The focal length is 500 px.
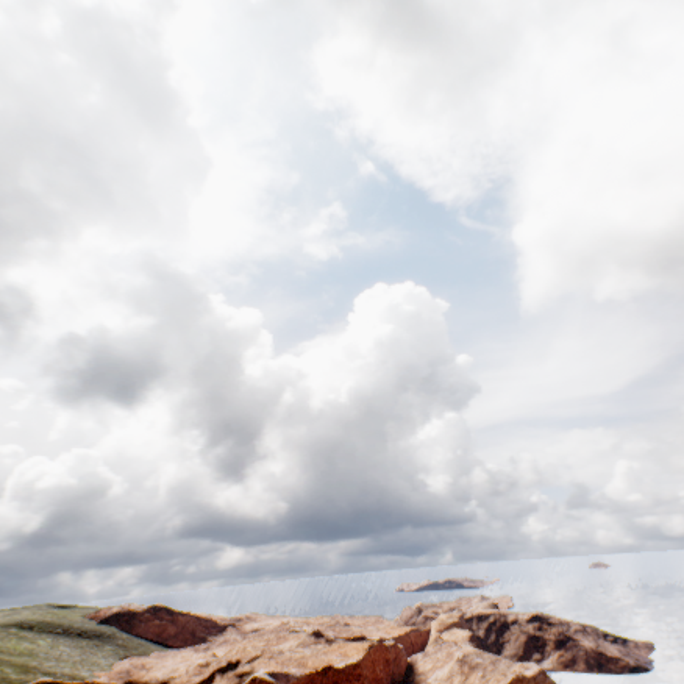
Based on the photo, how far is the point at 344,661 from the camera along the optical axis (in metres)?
69.9

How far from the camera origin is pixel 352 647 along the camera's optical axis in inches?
2928

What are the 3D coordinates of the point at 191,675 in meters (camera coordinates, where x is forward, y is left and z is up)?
(68.54, 20.23, -46.22)

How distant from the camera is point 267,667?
64.4 meters

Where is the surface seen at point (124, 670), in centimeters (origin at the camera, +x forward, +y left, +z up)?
(7026, 2991, -4638)

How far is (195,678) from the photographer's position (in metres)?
67.7

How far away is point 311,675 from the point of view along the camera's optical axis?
6448 centimetres

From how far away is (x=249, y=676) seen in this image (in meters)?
63.2

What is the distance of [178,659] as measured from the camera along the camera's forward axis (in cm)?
7735

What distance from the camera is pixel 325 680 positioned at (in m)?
66.2

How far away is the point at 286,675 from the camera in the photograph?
208 feet
